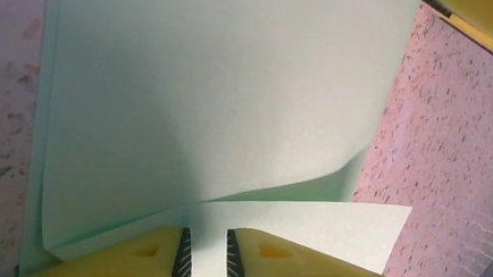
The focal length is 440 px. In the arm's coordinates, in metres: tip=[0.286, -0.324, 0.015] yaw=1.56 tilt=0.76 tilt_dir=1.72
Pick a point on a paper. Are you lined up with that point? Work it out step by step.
Paper: at (237, 18)
Where the gripper would land if lowered vertically: (195, 237)
Gap right in the picture ≈ 0.011 m
Gap up in the picture ≈ 0.046 m
Picture right, in the arm's axes = (cos(yaw), sin(yaw)) = (cos(1.56), sin(1.56)) = (0.011, 1.000)
Picture up, in the arm's axes = (-sin(yaw), cos(yaw)) = (-1.000, 0.011)
Move = gap right · picture right + gap up · picture up = 0.011 · (0.011, 1.000) + 0.046 · (-1.000, 0.011) = (-0.046, 0.012) m
Target = tip + move = (0.286, -0.324) + (-0.046, 0.012) = (0.240, -0.312) m
Length of the move = √((-0.046)² + 0.012²) = 0.048 m
Lined up (within 0.02 m)? 0.048 ≥ 0.02, so no
